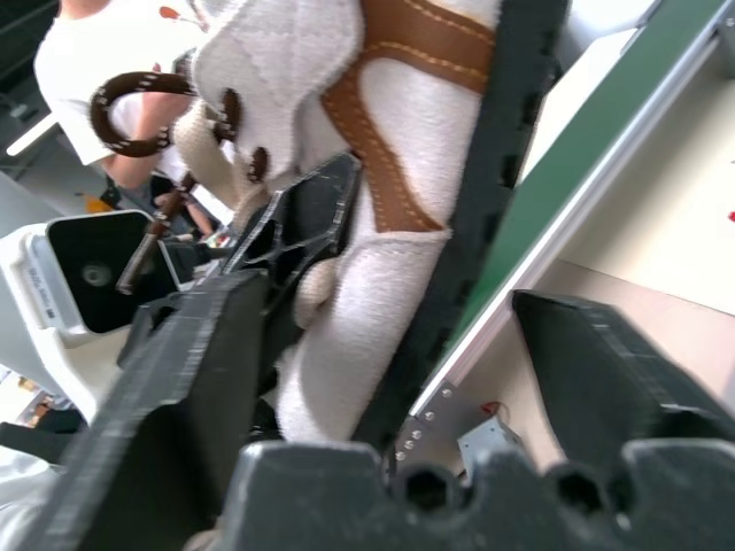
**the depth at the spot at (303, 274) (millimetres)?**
roughly 105 millimetres

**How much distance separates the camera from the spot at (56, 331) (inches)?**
roughly 5.8 inches

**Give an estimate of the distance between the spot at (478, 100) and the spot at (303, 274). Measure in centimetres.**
roughly 5.2 centimetres

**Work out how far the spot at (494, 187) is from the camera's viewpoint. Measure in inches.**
roughly 3.4 inches

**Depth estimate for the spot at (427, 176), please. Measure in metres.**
roughly 0.089 metres

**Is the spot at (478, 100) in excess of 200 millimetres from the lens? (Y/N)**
N

